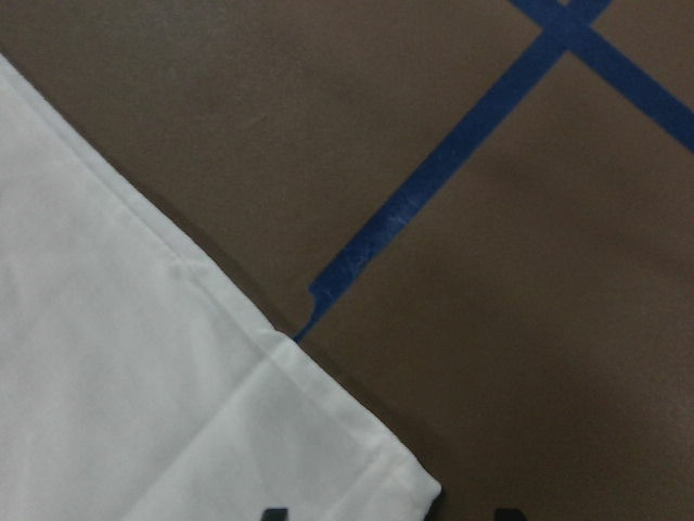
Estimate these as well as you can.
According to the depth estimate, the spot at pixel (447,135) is 16.5 centimeters from the camera.
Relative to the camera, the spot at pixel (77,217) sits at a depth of 17.5 centimeters.
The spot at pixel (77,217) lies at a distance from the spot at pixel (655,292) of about 19.2 centimeters.
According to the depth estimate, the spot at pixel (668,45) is 16.0 centimeters from the camera.
